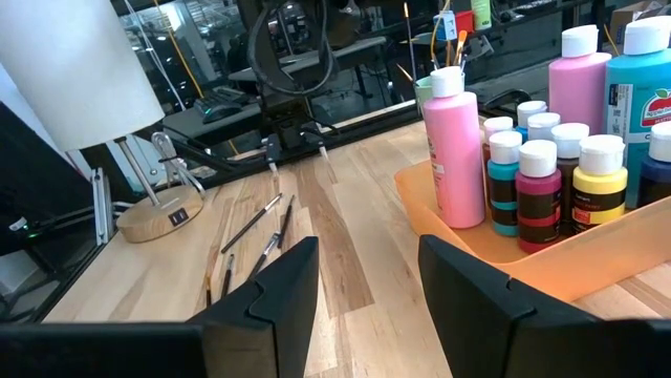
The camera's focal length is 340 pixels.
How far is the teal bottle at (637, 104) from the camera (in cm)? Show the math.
Physical span ≈ 14.1 cm
Endpoints: (637, 21), (637, 196)
Span in the image = 196 - 21 = 175 px
Depth = focal length * physical span / span in the image = 340 * 14.1 / 175 = 27.4 cm
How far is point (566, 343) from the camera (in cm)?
4.6
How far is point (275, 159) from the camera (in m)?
0.69
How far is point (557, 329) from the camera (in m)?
0.05
